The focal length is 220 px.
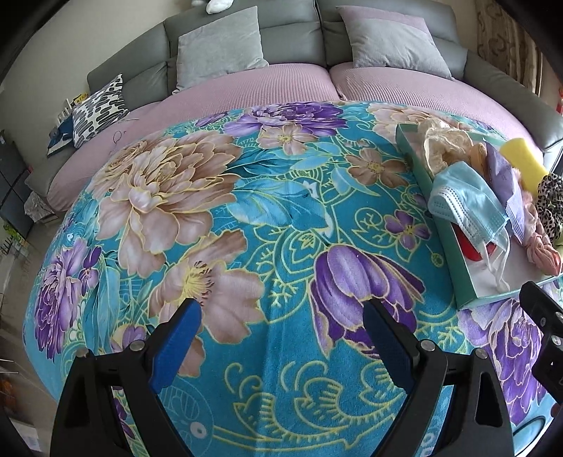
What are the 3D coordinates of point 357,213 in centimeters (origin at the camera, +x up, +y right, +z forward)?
(2.6, 7.1, 18.9)

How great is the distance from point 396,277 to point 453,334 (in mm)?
69

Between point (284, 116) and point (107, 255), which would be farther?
point (284, 116)

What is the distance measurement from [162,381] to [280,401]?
0.088m

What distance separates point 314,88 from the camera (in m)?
0.421

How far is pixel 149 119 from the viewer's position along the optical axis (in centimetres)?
52.2

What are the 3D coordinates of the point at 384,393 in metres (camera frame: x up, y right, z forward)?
(-0.101, 0.069, 0.106)

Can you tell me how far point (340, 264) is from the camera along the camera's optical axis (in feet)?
0.548

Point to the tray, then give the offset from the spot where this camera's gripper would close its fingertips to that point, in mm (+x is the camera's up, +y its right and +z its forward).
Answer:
(454, 246), offset (31, 137, 0)

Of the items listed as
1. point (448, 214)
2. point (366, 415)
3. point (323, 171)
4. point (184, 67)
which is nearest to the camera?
point (366, 415)

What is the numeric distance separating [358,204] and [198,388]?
0.686 ft

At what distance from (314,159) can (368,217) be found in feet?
0.337

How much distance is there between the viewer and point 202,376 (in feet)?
0.428

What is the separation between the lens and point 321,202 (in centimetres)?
20.3

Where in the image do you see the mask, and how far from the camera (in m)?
(464, 204), 0.122 m

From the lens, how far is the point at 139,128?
50.3 centimetres

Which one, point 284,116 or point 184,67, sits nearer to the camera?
point 284,116

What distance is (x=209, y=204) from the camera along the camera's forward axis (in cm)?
22.5

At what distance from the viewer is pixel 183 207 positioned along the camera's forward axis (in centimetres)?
23.3
